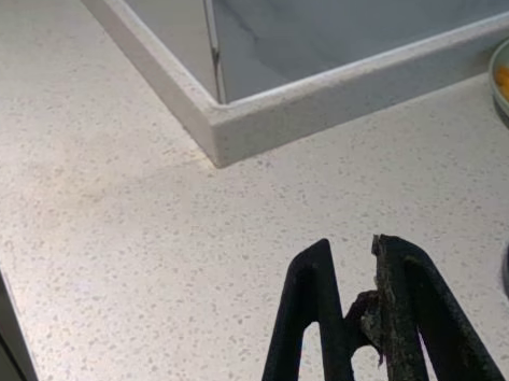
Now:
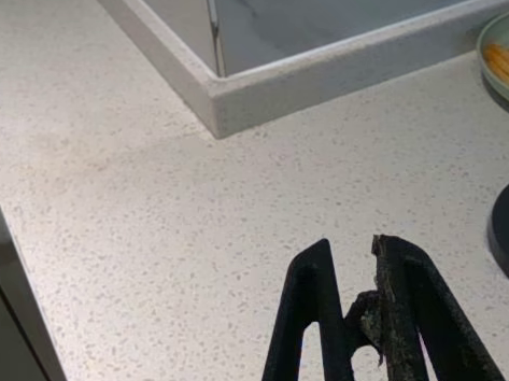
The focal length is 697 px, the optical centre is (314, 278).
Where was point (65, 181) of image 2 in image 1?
[58, 213]
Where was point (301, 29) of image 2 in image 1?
[306, 53]
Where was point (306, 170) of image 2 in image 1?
[310, 203]
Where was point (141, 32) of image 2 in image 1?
[139, 53]
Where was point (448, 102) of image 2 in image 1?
[458, 129]
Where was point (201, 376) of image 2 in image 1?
out of view
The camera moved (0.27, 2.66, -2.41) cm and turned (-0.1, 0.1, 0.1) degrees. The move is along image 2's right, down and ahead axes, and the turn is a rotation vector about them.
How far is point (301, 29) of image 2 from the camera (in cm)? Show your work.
In image 1: (306, 53)
Lens distortion: small
Without the rotation = (306, 53) rotated by (0.1, -0.1, -0.1) degrees = (304, 52)
Disparity in y = 52 - 29 = 23 px
Pixels from centre = 52 - 278 = -226 px
Depth = (focal length · move down - pixels from centre · move ahead) / disparity = (697 · 2.66 - (-226) · (-2.41)) / 23 = (1854.02 - 544.66) / 23 = 1309.36 / 23 = 56.9 cm
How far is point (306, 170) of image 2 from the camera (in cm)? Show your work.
In image 1: (310, 203)
Lens distortion: small
Without the rotation = (310, 203) rotated by (0.1, -0.1, -0.1) degrees = (309, 202)
Disparity in y = 202 - 170 = 32 px
Pixels from centre = 202 - 278 = -76 px
Depth = (focal length · move down - pixels from centre · move ahead) / disparity = (697 · 2.66 - (-76) · (-2.41)) / 32 = (1854.02 - 183.16) / 32 = 1670.86 / 32 = 52.2 cm
